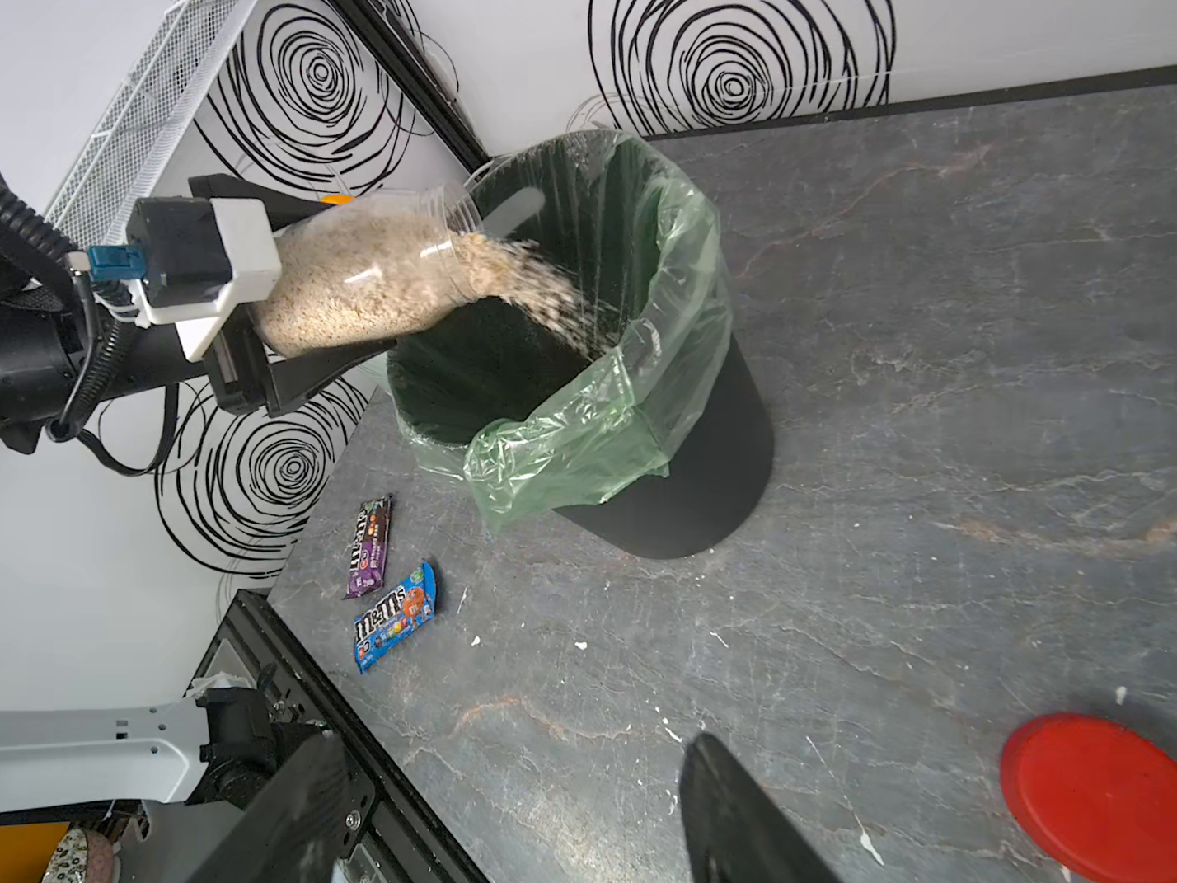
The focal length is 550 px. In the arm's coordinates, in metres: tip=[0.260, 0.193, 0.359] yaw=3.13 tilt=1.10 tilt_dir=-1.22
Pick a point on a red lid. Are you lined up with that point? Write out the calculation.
Red lid: pixel (1108, 804)
Where the gripper would land if lowered vertically: (838, 786)
Error right in the picture ≈ 0.116 m
Error up in the picture ≈ -0.007 m
Picture right, in the arm's axes = (cos(yaw), sin(yaw)) = (cos(3.13), sin(3.13)) = (-1.000, 0.012)
Picture up, in the arm's axes = (-sin(yaw), cos(yaw)) = (-0.012, -1.000)
Move = error right × picture right + error up × picture up = 0.116 × (-1.000, 0.012) + (-0.007) × (-0.012, -1.000) = (-0.116, 0.008) m
New position = tip + move = (0.260, 0.193) + (-0.116, 0.008) = (0.144, 0.201) m
Length of the move = √((-0.116)² + 0.008²) = 0.116 m
Lined up (within 0.02 m)? 0.116 ≥ 0.02, so no
